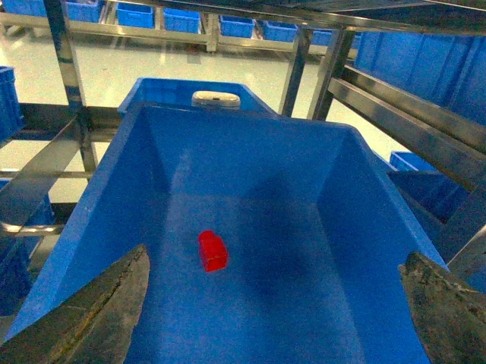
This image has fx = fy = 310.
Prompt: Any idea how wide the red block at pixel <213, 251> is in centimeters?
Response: Approximately 4.1 cm

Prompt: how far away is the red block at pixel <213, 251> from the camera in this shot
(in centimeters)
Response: Approximately 44.8 cm

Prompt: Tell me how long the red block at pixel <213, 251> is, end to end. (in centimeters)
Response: Approximately 6.5 cm

